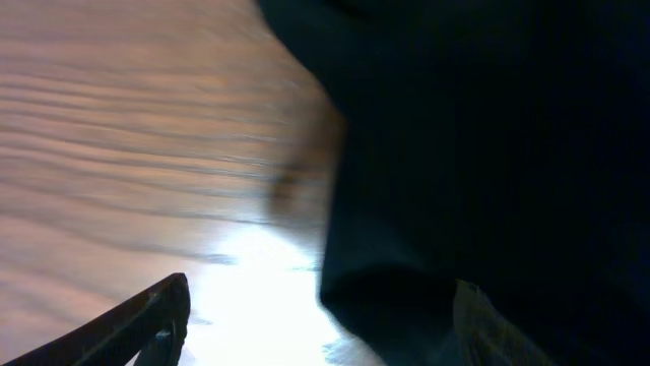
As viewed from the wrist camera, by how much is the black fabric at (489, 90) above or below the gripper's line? You need 5.3cm up.
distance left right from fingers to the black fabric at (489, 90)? Around 5.6cm right.
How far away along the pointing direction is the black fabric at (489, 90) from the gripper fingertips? I'd say 4.1cm.
